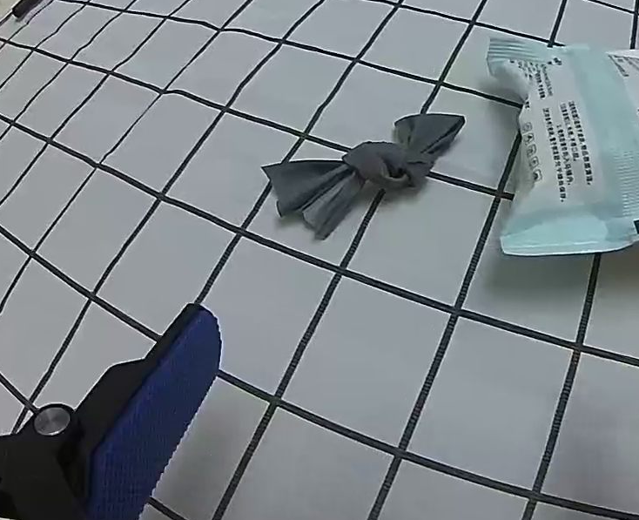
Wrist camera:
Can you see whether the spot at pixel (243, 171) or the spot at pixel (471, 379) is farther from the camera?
spot at pixel (243, 171)
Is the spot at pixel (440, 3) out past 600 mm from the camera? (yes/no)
No
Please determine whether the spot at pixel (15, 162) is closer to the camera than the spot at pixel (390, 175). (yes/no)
No
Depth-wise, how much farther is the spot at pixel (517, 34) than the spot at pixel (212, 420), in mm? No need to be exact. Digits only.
63
